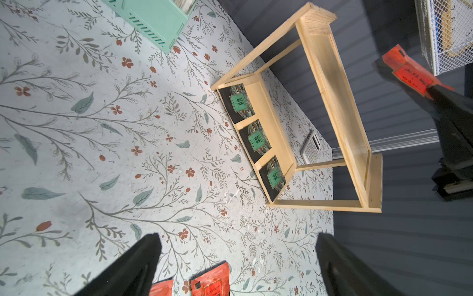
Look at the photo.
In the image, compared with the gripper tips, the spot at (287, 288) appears lower.
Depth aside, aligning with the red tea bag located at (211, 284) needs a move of 4 centimetres to the left and 24 centimetres down.
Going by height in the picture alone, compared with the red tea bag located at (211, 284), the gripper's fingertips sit higher.
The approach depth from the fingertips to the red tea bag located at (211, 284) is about 9 centimetres.
